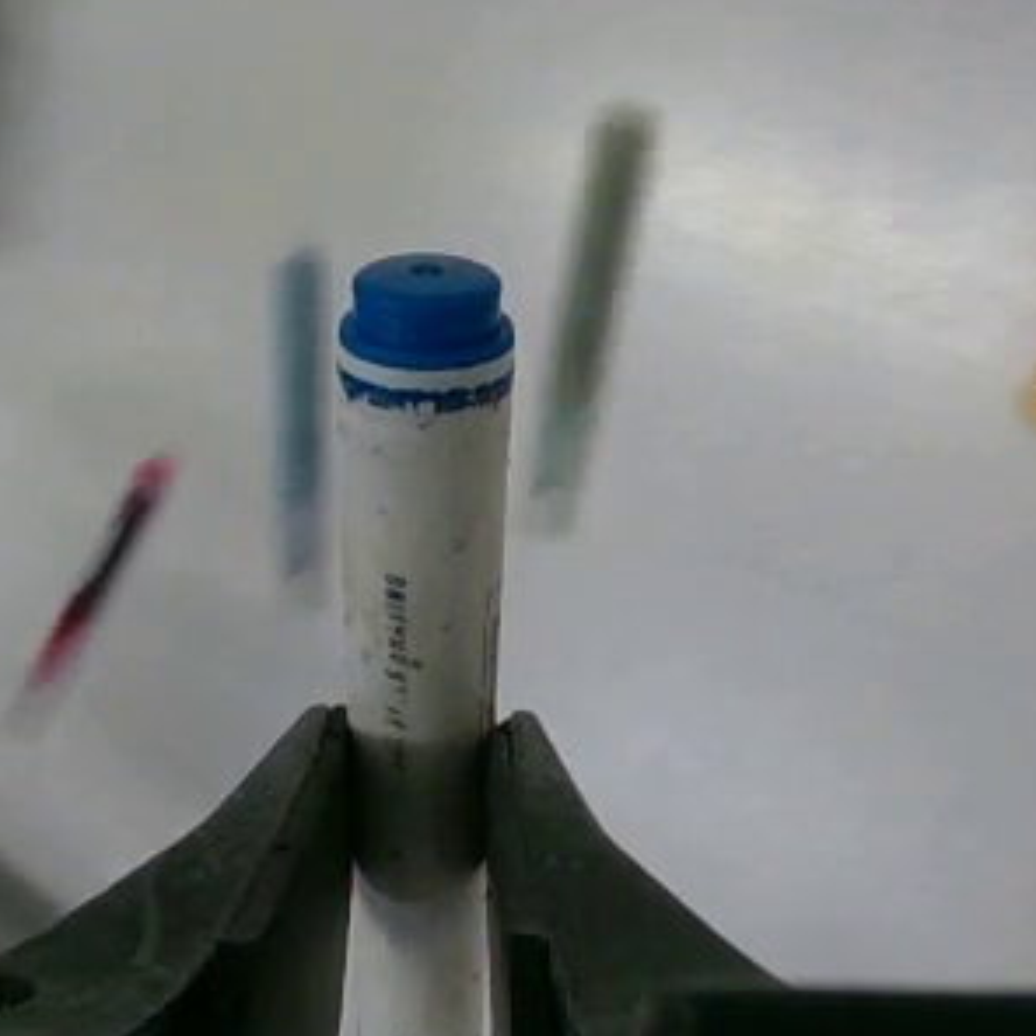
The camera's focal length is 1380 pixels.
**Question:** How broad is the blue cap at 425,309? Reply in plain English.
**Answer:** That'd be about 13 millimetres.

